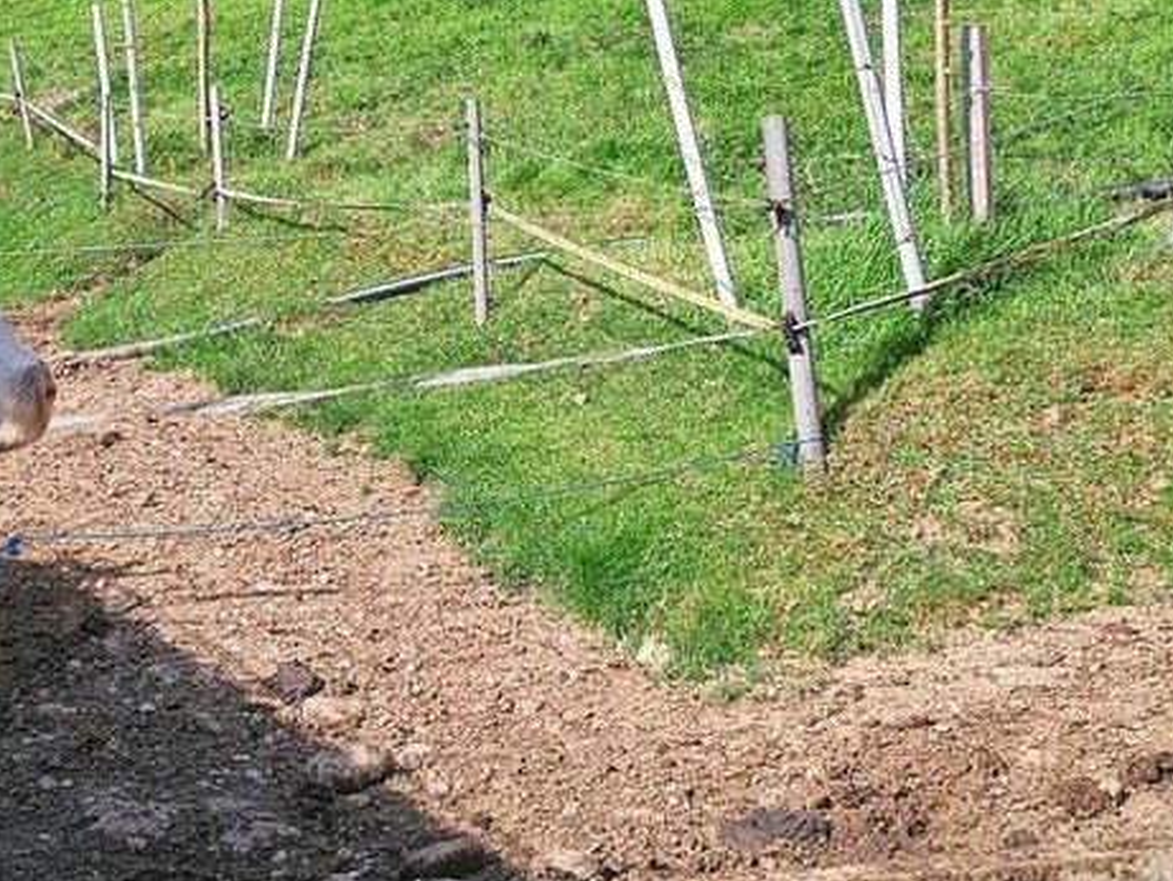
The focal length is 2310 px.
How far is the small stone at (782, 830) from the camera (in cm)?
585.5
